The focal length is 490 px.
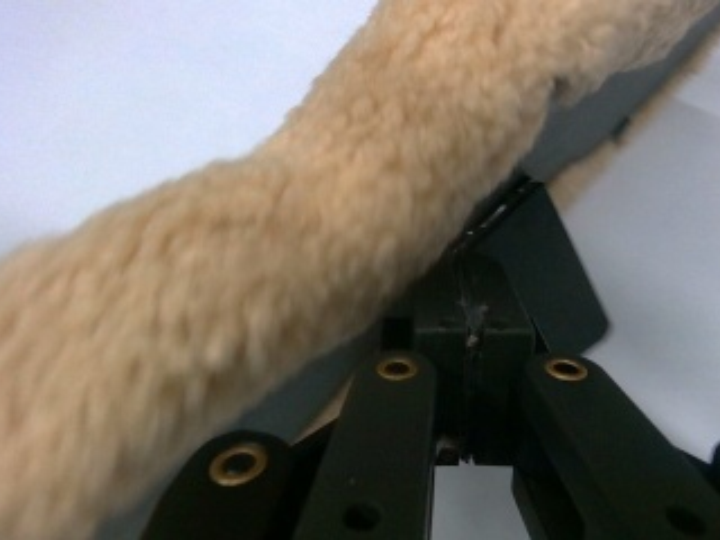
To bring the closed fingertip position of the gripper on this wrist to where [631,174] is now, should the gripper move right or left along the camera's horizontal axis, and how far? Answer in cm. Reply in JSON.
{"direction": "right", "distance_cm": 9.1}

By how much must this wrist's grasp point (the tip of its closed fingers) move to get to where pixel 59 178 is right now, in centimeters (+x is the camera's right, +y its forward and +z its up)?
(-16.3, 13.8, 5.1)

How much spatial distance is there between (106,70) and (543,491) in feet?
1.014

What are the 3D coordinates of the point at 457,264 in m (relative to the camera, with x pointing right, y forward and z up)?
(0.020, 0.097, 0.001)

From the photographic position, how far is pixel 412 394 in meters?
0.066

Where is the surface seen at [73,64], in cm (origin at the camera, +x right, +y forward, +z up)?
(-16.4, 29.5, 11.8)

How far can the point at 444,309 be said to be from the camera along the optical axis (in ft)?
0.267

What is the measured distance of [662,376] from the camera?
5.93 inches

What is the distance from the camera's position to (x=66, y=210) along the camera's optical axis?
238 millimetres

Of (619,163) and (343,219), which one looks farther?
(619,163)

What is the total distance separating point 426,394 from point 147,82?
10.63 inches

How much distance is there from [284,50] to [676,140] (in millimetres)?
198

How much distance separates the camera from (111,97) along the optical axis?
0.273m

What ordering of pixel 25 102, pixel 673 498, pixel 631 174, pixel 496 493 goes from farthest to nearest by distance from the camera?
pixel 25 102 → pixel 631 174 → pixel 496 493 → pixel 673 498

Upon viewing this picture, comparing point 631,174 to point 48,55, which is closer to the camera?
point 631,174

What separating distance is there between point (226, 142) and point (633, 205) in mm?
184

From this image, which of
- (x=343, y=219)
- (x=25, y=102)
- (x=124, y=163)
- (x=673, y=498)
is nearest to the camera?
(x=673, y=498)

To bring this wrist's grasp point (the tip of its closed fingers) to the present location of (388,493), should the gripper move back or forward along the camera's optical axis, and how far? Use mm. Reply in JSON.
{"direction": "back", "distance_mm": 61}

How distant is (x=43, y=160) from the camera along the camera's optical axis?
25.7 centimetres

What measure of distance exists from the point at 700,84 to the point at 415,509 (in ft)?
0.784

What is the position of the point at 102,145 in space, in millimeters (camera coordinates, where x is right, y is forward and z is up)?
(-128, 256, 63)

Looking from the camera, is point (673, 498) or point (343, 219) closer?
point (673, 498)

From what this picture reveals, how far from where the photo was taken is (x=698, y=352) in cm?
15.2

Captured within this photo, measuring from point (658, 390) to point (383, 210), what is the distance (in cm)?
12.4

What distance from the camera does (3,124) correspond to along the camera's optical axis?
0.277 meters

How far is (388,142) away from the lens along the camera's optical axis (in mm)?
83

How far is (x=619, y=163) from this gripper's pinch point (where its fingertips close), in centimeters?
13.0
